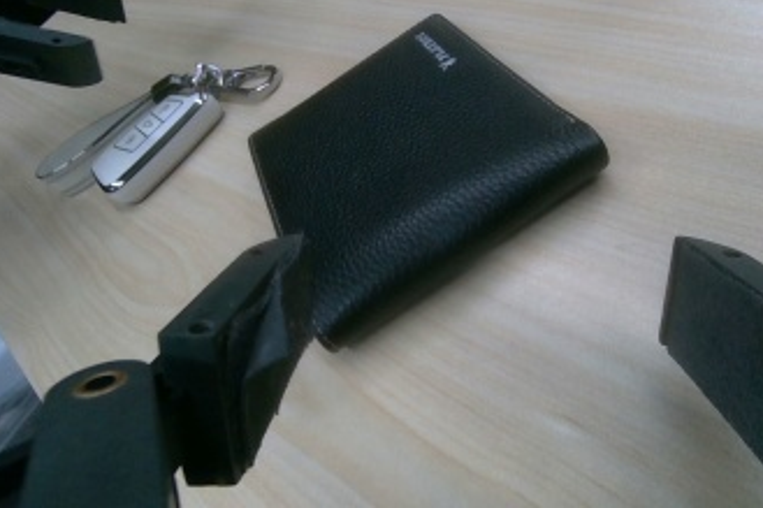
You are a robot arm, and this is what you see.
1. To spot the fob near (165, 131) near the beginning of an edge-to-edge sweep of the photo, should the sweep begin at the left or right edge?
left
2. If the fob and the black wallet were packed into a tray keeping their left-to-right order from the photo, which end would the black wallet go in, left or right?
right
